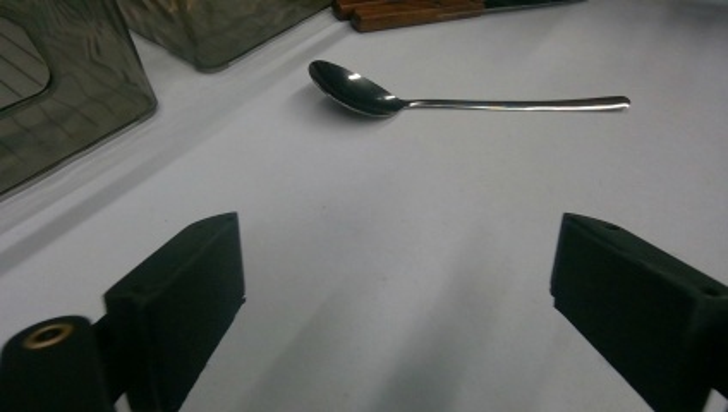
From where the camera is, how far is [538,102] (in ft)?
0.70

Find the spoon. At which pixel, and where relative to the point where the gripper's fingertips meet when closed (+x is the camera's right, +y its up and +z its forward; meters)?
(404,98), offset (0.013, 0.067, 0.092)

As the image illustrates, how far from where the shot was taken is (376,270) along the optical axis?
0.468ft

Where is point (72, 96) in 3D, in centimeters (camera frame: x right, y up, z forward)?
(-11.5, 4.3, 14.6)

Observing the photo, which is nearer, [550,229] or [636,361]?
[636,361]

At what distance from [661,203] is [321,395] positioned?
7.02 inches

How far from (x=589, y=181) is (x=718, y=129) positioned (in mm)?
107

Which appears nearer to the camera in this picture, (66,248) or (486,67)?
(66,248)

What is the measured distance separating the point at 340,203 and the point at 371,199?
0.01 metres

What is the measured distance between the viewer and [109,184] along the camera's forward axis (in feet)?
0.51

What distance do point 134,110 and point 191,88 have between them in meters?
0.03

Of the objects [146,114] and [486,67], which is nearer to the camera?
[146,114]

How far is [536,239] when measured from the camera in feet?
0.52

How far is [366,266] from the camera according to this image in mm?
143

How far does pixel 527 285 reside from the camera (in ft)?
0.47

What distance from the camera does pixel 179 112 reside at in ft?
0.60

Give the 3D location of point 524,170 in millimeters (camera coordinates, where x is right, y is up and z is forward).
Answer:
(78, 17, 181)

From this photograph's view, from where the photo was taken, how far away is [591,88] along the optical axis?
0.752 feet
